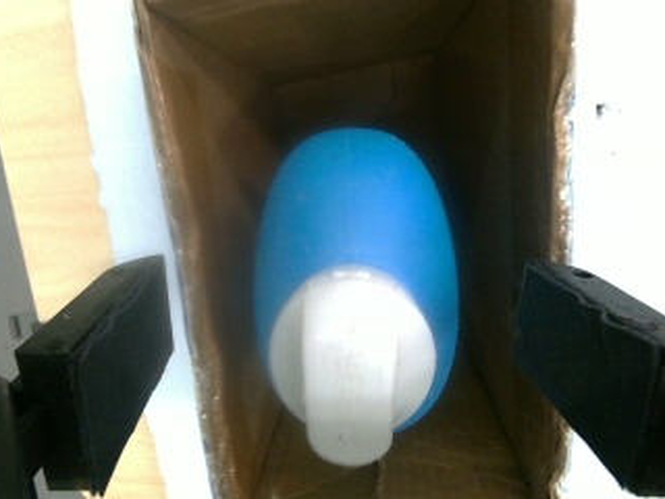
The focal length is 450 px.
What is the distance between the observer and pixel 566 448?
4.18 inches

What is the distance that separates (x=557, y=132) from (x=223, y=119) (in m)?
0.10

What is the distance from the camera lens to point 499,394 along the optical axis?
15.8 cm

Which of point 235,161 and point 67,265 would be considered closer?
point 235,161

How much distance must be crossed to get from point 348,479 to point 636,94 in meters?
0.25

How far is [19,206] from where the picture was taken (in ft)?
1.02

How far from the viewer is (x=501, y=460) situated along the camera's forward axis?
0.474ft

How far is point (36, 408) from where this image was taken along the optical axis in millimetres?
61

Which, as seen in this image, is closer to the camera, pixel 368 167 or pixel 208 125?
pixel 368 167

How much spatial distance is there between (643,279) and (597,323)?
0.778 feet

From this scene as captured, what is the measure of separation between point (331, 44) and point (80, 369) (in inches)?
6.38

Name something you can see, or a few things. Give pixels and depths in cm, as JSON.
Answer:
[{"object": "white cap", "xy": [350, 364], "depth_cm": 7.7}]

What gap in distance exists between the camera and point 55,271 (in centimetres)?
31.8

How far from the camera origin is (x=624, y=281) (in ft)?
0.89

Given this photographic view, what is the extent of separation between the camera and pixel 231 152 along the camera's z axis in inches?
6.31

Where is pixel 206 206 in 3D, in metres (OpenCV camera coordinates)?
(-0.037, -0.013, 0.131)

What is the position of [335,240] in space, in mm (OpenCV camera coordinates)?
(0, -2, 102)

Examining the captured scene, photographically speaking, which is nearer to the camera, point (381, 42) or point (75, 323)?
point (75, 323)
